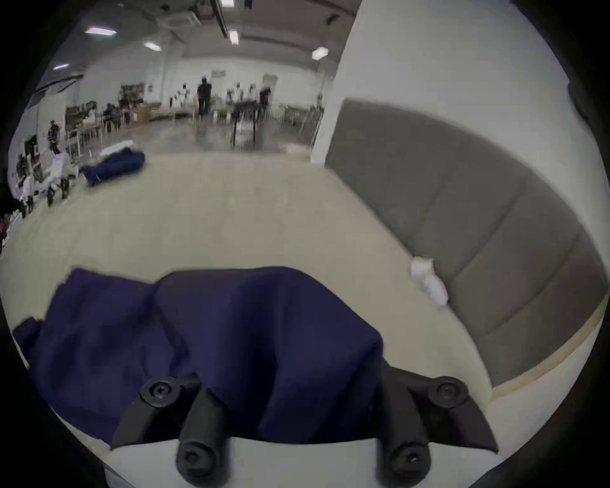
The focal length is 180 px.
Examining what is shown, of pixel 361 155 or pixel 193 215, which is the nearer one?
pixel 193 215

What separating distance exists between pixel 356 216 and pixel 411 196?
17.6 cm

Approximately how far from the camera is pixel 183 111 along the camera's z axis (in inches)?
185.54

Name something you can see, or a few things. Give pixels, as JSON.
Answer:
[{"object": "shirt", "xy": [231, 331]}]

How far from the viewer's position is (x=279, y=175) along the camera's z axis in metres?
0.61

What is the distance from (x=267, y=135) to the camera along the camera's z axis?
355.6cm

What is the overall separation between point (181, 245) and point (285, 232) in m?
0.21

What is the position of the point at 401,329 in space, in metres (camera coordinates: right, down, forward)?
(0.168, 0.148, 0.266)

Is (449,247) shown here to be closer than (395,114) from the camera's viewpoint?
Yes

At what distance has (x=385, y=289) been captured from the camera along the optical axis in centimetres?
33.1

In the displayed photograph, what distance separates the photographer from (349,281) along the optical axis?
0.33 m

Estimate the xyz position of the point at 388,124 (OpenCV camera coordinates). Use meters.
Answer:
(0.269, -0.390, 0.464)

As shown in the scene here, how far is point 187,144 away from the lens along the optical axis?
7.287 ft

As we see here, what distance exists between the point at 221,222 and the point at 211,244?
67 millimetres

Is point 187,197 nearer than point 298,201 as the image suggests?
Yes

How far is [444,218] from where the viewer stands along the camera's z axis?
0.34 meters

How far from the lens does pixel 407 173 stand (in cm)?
43.0

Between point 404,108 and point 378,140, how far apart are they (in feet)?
0.49
